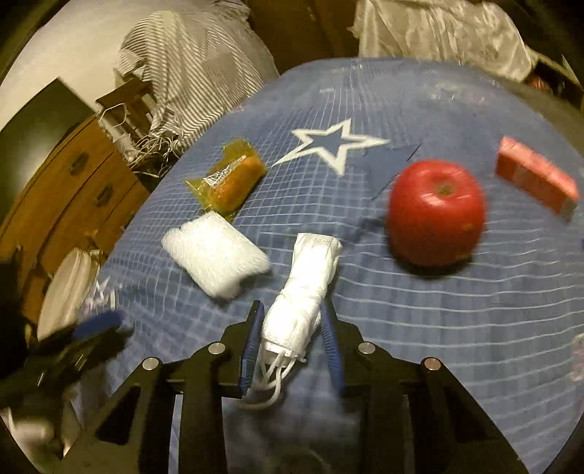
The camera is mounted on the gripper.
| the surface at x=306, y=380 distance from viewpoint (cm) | 12 |
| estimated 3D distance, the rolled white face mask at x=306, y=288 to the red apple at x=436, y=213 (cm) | 9 |
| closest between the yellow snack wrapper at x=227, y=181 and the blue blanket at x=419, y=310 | blue blanket |
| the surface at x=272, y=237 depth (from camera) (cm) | 20 |
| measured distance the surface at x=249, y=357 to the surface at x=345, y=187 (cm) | 19 |
